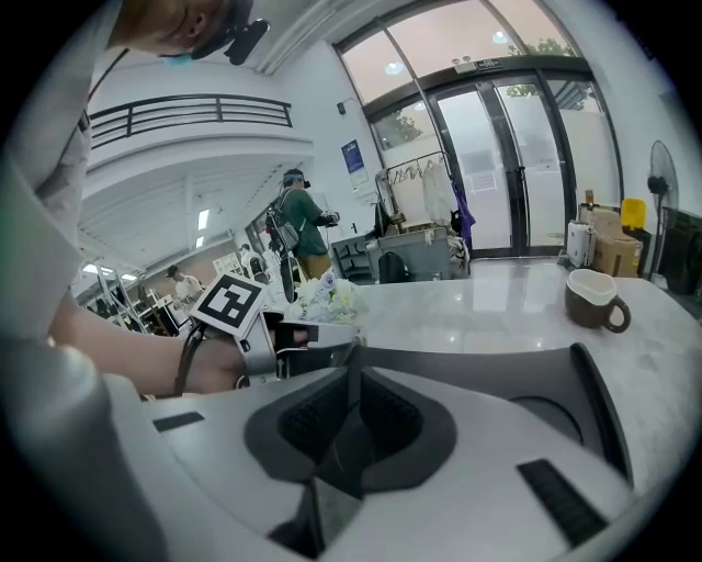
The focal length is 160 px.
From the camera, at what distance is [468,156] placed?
1.561m

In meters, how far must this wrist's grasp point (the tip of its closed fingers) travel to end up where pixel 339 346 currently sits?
0.081

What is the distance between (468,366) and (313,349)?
6.03 inches

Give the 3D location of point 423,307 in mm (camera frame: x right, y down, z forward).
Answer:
(152, 49, 346)

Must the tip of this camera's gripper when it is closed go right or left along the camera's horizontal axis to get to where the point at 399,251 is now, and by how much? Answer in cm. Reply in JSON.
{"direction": "right", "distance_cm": 58.6}

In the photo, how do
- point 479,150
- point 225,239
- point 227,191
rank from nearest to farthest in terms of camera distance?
point 479,150
point 227,191
point 225,239

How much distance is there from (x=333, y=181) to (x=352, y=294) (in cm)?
279.3

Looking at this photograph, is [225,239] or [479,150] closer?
[479,150]

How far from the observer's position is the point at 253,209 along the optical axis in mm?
4243

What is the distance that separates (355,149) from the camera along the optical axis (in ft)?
6.720

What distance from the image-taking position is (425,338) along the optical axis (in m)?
0.266

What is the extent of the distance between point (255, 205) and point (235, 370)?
540.3 centimetres

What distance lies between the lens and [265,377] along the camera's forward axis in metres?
0.128

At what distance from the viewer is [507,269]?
1.632 m

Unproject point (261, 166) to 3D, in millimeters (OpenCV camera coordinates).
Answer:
(-1794, -2307, 2548)

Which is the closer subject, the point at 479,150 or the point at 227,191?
the point at 479,150

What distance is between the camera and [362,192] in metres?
2.337

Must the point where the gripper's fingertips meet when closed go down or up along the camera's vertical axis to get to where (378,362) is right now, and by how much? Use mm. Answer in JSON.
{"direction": "down", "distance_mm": 30}

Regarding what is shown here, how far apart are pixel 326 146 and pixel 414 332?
3.137 meters

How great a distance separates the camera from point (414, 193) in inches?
83.61

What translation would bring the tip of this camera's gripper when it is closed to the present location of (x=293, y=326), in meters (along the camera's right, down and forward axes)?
(-0.058, -0.009, 0.061)

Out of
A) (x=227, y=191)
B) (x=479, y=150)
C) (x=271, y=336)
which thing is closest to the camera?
(x=271, y=336)

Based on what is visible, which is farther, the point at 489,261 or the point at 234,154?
the point at 489,261

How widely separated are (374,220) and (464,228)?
4.200 ft

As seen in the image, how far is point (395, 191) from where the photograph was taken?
2.252 metres

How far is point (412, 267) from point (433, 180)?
112.9 cm

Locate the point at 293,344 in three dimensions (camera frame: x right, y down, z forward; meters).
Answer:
(-0.063, 0.061, 0.161)
